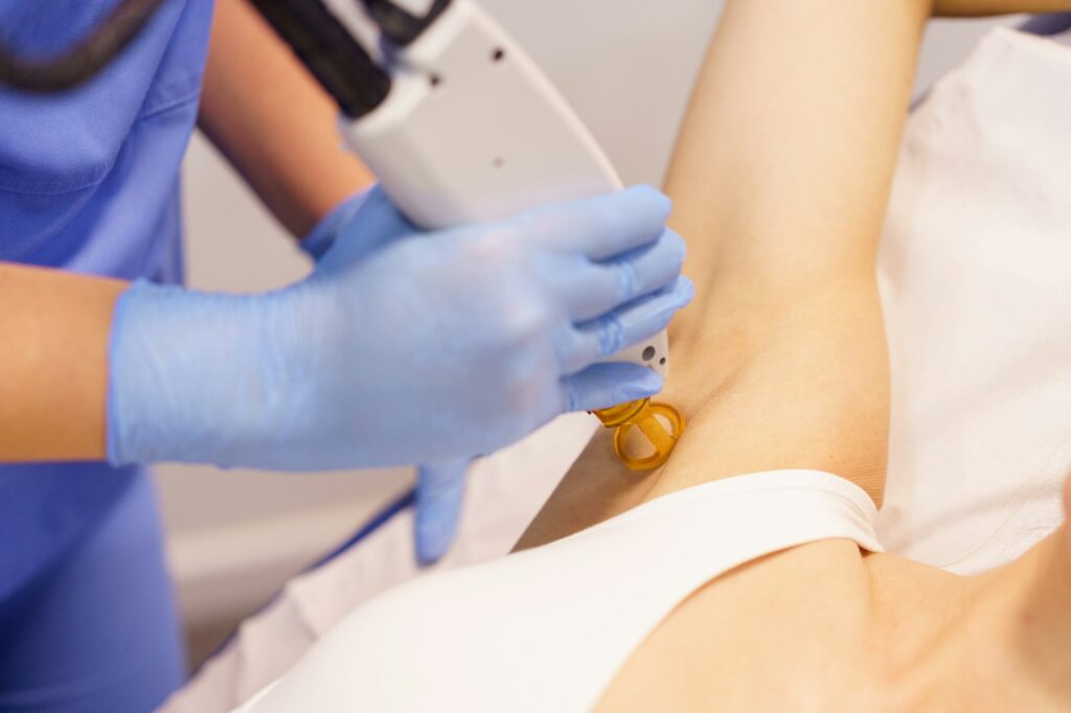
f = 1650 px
### How far away from the viewer does the spot at pixel x=943, y=602 sit?
21.3 in.

### dist the spot at pixel x=537, y=288 to the blue latex glove at x=400, y=342?
It comes to 1.8 in.

### In three-dimensional space, how far apart are the spot at pixel x=756, y=91 and the spot at pixel x=615, y=305?
I'd say 5.7 in.

### How far does the blue latex glove at x=400, y=342 lie from the point of view of this shot?
Close to 20.5 in.

